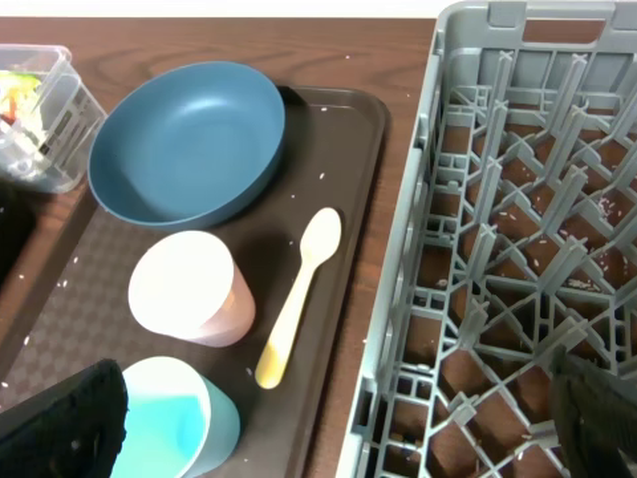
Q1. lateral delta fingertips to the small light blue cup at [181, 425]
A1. left 0.115 meters

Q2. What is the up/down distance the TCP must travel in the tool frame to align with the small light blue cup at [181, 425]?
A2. down 0.198 meters

